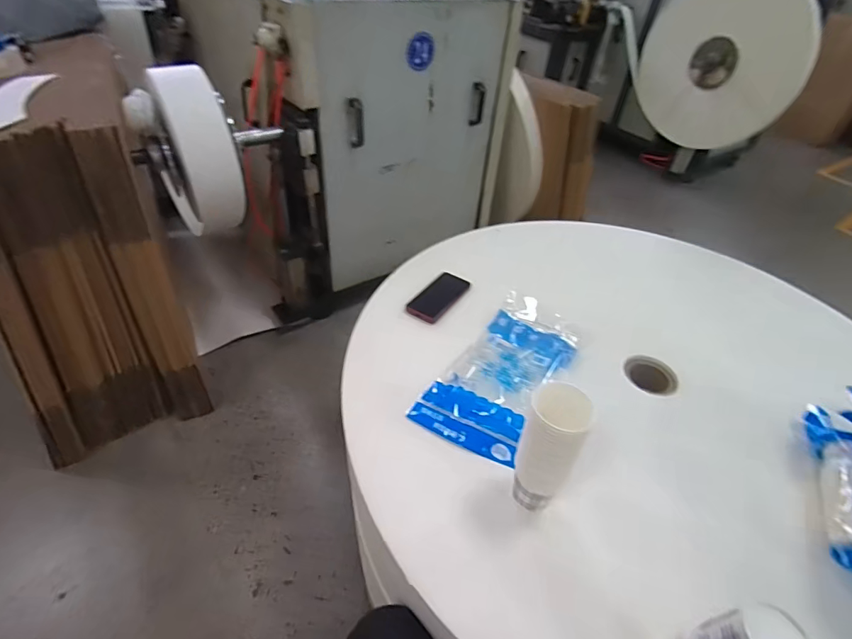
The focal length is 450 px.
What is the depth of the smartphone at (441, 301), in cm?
97.5
